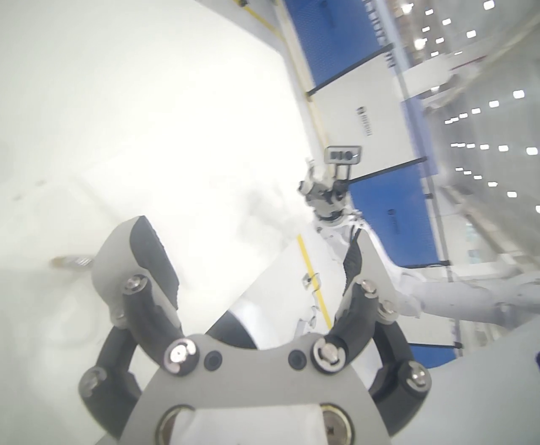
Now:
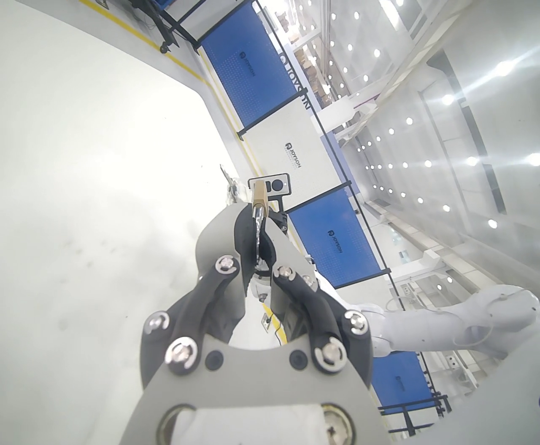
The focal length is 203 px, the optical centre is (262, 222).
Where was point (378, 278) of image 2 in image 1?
[433, 268]
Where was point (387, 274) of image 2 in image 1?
[445, 266]
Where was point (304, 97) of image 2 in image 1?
[389, 53]
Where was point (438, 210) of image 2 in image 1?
[530, 210]
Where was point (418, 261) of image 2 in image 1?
[489, 264]
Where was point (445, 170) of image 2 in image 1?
out of view
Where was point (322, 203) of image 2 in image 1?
[388, 178]
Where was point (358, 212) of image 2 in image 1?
[430, 197]
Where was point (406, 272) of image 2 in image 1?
[470, 272]
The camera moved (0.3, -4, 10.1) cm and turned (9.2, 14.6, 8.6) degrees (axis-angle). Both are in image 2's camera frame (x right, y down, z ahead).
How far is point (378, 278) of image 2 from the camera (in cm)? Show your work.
In image 1: (433, 268)
Lens distortion: too large to triangulate
Estimated depth ≈ 288.4 cm
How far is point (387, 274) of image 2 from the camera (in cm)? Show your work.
In image 1: (445, 266)
Lens distortion: too large to triangulate
Estimated depth ≈ 280.8 cm
